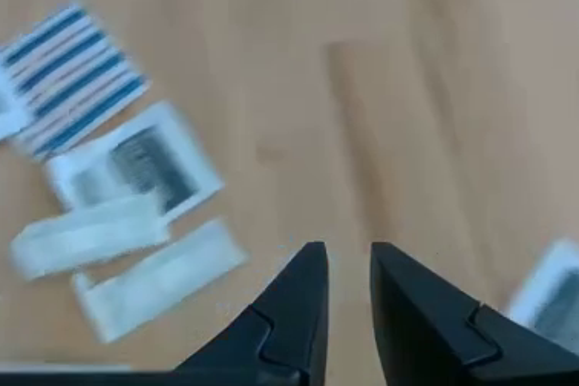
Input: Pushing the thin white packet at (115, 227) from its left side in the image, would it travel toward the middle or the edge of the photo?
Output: The middle
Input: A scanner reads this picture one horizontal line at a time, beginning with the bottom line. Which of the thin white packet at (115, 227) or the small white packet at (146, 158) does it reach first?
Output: The thin white packet
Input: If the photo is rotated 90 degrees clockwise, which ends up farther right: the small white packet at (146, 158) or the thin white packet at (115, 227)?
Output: The small white packet
